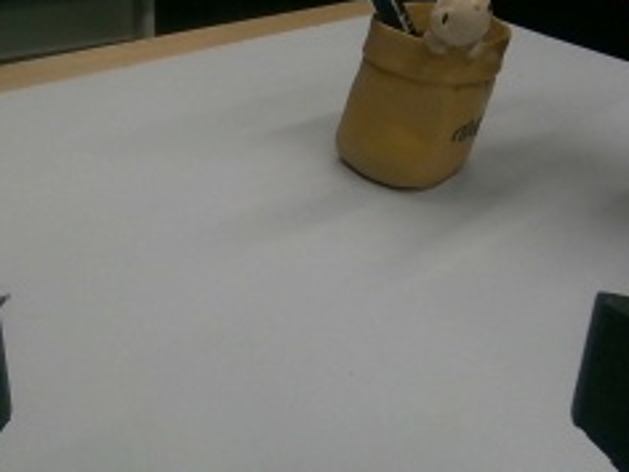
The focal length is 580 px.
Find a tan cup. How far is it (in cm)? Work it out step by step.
Location: (422, 89)
Opposite edges: (357, 74), (481, 115)
Span in pixels = sqrt((481 - 357)^2 + (115 - 74)^2) = 131 px
Real span: about 6.9 cm
Depth = focal length * real span / span in pixels = 580 * 6.9 / 131 = 30.5 cm
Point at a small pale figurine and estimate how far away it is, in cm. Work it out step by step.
Location: (457, 22)
Opposite edges: (436, 5), (490, 28)
Span in pixels = sqrt((490 - 436)^2 + (28 - 5)^2) = 59 px
Real span: about 2.7 cm
Depth = focal length * real span / span in pixels = 580 * 2.7 / 59 = 26.5 cm
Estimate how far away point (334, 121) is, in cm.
38.5
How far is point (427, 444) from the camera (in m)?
0.196
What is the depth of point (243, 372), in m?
0.216
